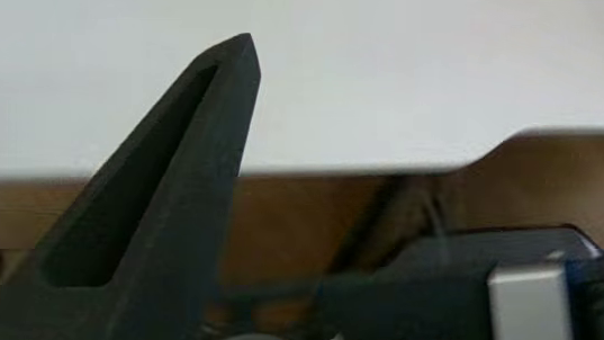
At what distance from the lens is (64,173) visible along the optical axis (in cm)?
45.7

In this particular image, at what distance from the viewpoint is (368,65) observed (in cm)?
48.9

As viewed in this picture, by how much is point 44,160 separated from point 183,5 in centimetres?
12.2

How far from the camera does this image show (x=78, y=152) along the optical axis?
0.459 m

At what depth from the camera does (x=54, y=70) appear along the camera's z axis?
1.531ft

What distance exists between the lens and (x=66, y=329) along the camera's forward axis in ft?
0.256

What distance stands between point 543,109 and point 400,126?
0.350 feet

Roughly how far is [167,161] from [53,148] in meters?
0.376

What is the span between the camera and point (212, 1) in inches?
19.12

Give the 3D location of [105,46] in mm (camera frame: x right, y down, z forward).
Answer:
(-115, -76, 473)

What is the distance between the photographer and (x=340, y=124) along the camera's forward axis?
1.570ft

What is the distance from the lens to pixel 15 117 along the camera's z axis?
18.07 inches

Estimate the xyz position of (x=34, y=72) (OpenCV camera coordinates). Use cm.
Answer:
(-15.1, -5.8, 46.5)

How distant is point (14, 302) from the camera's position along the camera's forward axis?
0.082 meters

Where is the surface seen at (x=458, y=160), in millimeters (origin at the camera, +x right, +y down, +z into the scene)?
(105, -6, 482)
